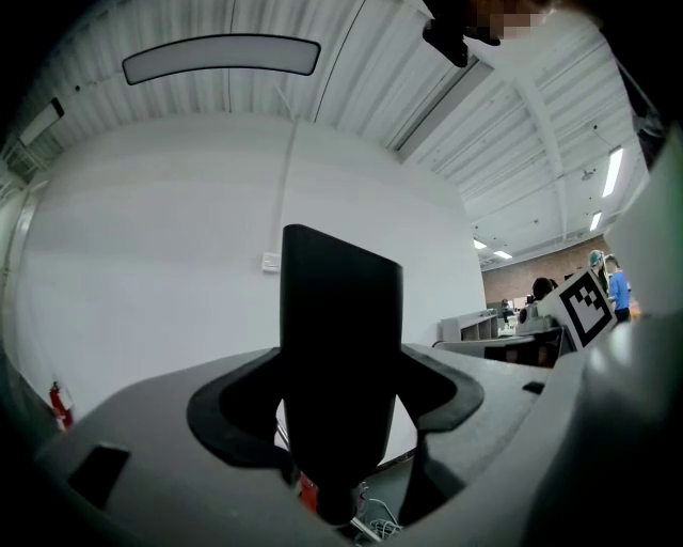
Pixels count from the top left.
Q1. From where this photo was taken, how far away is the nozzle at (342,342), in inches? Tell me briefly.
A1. About 3.5 in.

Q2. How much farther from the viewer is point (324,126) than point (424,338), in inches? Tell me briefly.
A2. 8.5 in.

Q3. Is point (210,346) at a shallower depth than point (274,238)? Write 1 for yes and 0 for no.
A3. 1

